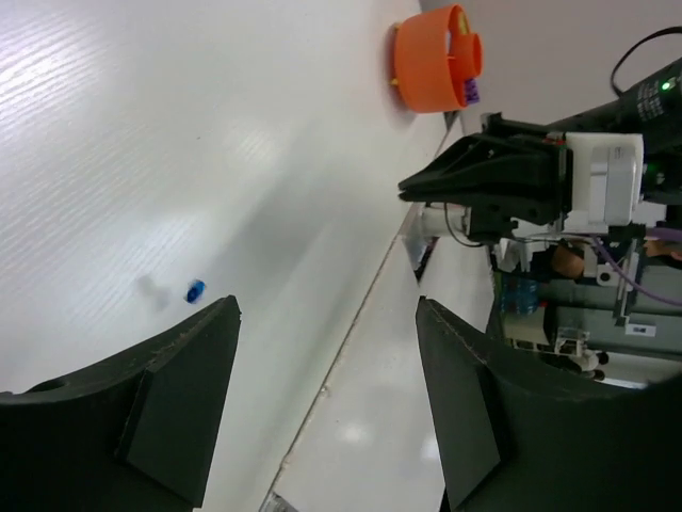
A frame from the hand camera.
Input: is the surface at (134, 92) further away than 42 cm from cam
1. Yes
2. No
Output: 2
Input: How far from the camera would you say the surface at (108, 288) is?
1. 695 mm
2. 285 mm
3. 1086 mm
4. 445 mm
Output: 2
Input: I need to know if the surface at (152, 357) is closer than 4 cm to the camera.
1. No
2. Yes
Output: 1
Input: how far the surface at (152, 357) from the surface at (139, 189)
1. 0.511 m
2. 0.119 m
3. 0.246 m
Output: 3
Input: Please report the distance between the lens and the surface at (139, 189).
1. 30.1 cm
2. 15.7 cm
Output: 1
